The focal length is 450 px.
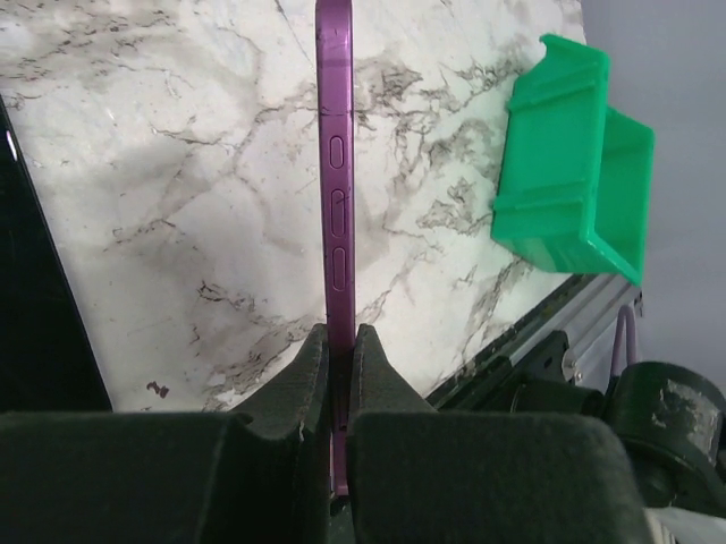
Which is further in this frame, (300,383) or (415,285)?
(415,285)

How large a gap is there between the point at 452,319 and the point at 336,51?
25.4 centimetres

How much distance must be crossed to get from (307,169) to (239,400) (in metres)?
0.124

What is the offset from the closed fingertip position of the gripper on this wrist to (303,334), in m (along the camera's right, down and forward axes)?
(-0.027, 0.012, 0.090)

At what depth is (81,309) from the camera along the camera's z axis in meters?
0.170

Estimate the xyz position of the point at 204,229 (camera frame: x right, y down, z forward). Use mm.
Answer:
(-74, -22, 202)

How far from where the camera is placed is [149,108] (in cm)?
18.6

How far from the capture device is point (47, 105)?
0.532 feet

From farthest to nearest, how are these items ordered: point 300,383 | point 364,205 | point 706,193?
1. point 706,193
2. point 364,205
3. point 300,383

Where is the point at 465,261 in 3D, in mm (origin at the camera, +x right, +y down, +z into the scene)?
(74, -12, 335)

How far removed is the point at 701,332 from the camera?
0.536m

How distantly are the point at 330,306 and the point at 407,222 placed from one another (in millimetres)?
186

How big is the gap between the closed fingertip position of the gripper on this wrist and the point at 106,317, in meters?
0.101

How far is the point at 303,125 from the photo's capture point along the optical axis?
238mm

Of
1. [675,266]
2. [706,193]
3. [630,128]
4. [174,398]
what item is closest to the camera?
[174,398]

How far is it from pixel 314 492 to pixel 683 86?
0.564 m

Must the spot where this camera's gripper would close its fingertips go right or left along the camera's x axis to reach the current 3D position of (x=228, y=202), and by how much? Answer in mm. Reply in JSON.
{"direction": "left", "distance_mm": 59}

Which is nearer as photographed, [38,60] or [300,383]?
[300,383]

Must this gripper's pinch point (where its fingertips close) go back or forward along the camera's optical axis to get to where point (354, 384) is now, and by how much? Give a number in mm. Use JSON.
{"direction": "back", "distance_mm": 55}

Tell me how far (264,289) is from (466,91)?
224mm

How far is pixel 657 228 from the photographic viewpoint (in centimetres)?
52.7

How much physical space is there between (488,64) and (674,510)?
0.341m

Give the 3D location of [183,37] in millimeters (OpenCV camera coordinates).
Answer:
(-81, -106, 195)

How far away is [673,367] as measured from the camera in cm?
29.0

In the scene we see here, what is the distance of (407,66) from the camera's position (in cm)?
29.2

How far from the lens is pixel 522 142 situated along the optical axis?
35.5 cm

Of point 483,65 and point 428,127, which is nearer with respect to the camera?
point 428,127
